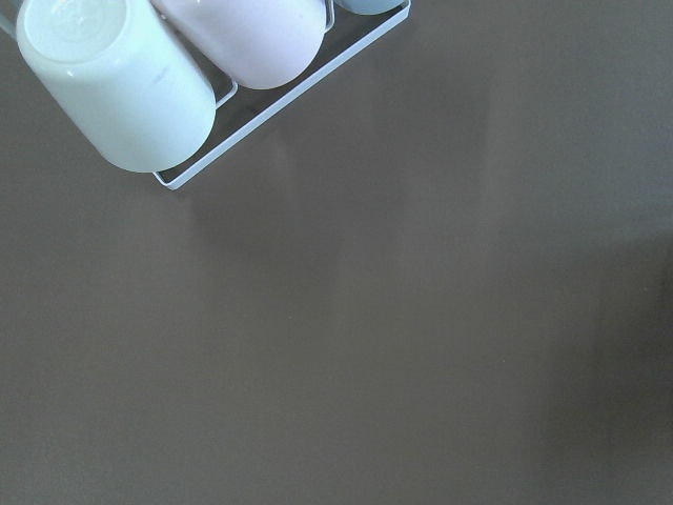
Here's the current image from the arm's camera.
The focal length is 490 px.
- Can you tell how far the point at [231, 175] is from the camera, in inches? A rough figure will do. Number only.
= 14
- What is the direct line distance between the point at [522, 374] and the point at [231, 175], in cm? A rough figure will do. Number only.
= 25
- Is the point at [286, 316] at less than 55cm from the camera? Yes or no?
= yes
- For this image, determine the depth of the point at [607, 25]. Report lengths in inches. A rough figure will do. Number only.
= 15
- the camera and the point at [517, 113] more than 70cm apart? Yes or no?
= no
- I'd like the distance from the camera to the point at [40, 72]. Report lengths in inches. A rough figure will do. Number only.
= 8
